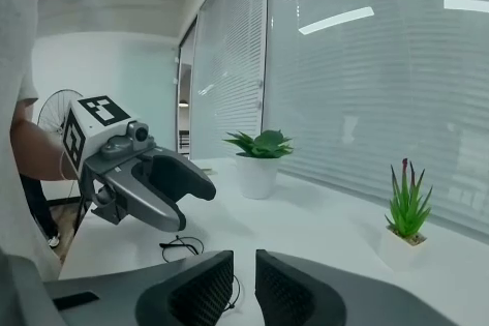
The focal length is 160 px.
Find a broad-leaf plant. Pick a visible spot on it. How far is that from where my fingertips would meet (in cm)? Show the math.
Where the fingertips would meet: pixel (235, 247), depth ≈ 10.7 cm
Broad-leaf plant: pixel (258, 146), depth ≈ 28.4 cm
Forward = object depth - fingertip depth = 28.4 - 10.7 = 17.7 cm
Right of the fingertips ≈ 3.2 cm
Down from the fingertips ≈ -10.3 cm
Distance = √(forward² + right² + down²) = √(17.7² + 3.2² + (-10.3)²) = 20.7 cm
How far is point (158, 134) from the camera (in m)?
2.160
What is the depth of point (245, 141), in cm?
33.2
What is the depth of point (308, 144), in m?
0.527
